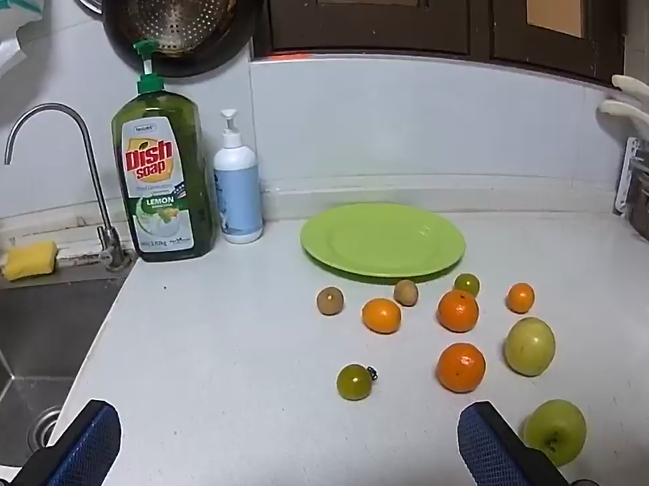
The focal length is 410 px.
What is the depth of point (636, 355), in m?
0.32
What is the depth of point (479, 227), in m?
0.59
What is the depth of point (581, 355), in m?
0.33
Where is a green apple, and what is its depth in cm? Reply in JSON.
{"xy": [554, 429], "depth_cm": 22.3}
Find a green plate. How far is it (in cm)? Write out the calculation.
Location: (369, 240)
Endpoints: (301, 233), (464, 247)
Size in pixels = sqrt((464 - 301)^2 + (247 - 233)^2) = 164 px
Actual size ≈ 21.8 cm
Distance = focal length * actual size / size in pixels = 410 * 21.8 / 164 = 54.5 cm
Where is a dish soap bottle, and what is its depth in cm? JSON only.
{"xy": [166, 188], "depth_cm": 48.6}
